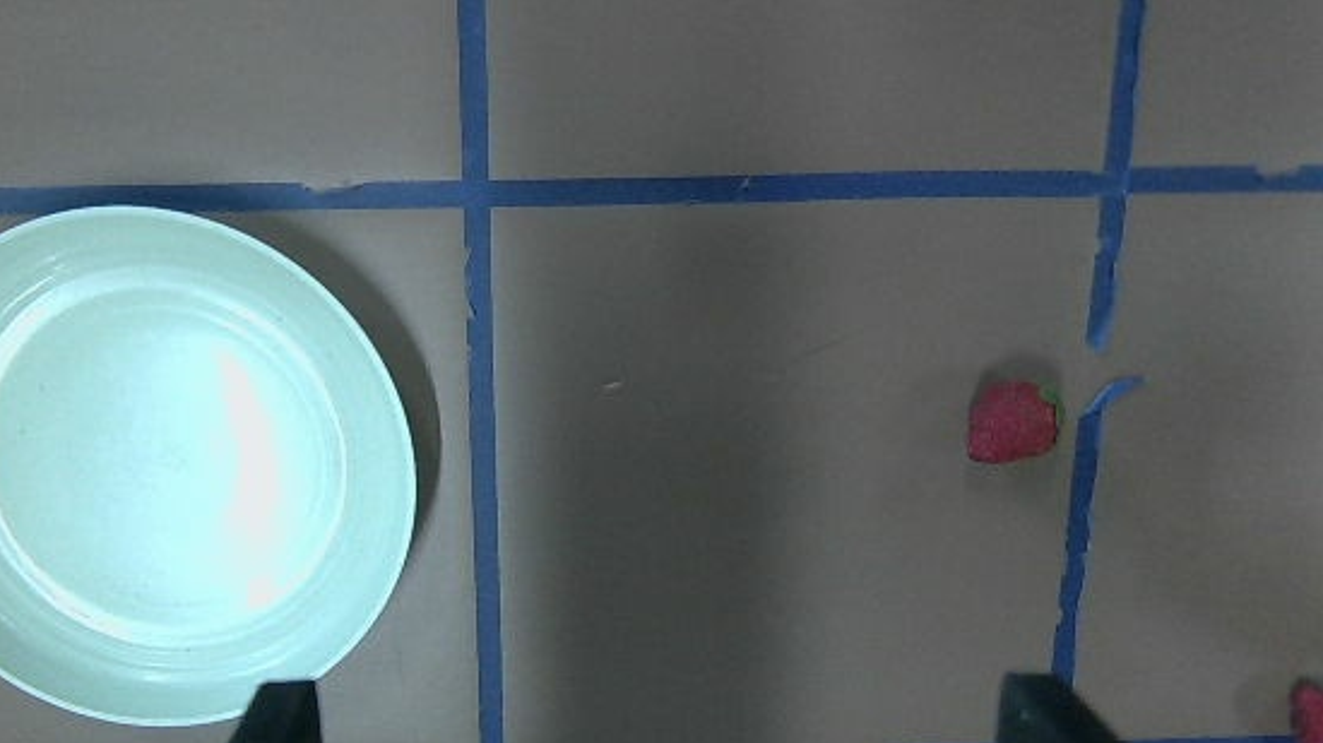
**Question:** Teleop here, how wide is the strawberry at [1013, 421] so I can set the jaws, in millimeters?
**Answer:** 32

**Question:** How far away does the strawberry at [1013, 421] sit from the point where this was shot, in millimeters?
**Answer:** 417

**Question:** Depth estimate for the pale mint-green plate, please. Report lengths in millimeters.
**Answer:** 438

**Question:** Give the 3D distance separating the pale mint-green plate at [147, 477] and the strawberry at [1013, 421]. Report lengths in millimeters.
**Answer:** 331

